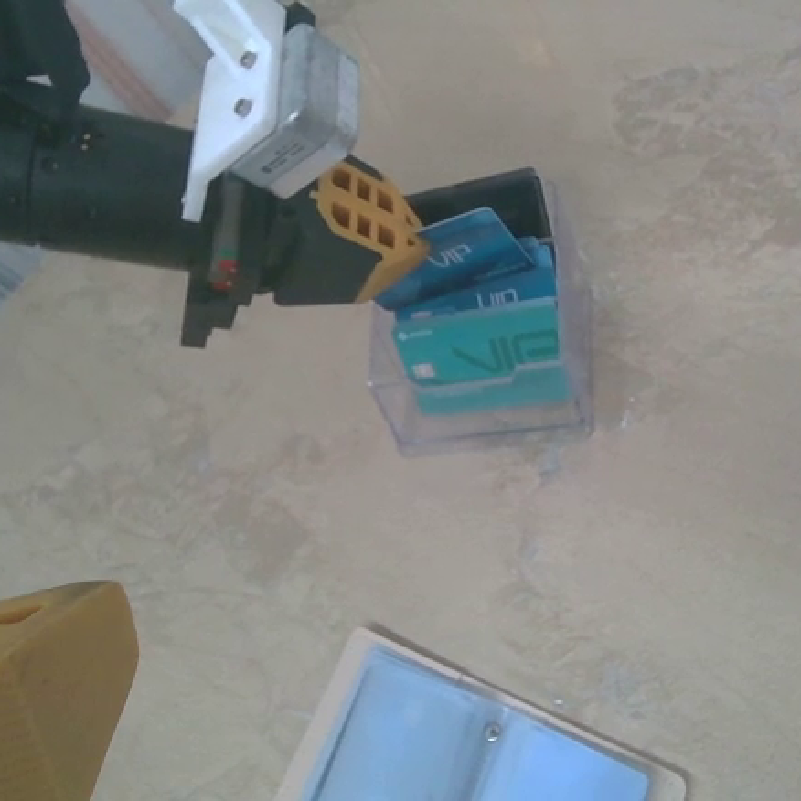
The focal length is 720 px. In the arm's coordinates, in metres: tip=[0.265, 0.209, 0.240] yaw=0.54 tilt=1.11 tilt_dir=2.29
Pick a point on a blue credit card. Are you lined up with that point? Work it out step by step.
Blue credit card: pixel (474, 247)
Spot straight below the gripper: (697, 779)
Gap right in the picture ~ -0.060 m
Gap up in the picture ~ 0.212 m
Picture right, in the arm's axes = (cos(yaw), sin(yaw)) = (cos(0.54), sin(0.54)) = (0.858, 0.514)
Picture up, in the arm's axes = (-sin(yaw), cos(yaw)) = (-0.514, 0.858)
Move = gap right * picture right + gap up * picture up = -0.060 * (0.858, 0.514) + 0.212 * (-0.514, 0.858) = (-0.160, 0.151) m
Target = tip + move = (0.265, 0.209) + (-0.160, 0.151) = (0.105, 0.360) m
Distance to move = sqrt((-0.160)**2 + 0.151**2) = 0.220 m
Lined up (within 0.02 m)? 0.220 >= 0.02, so no
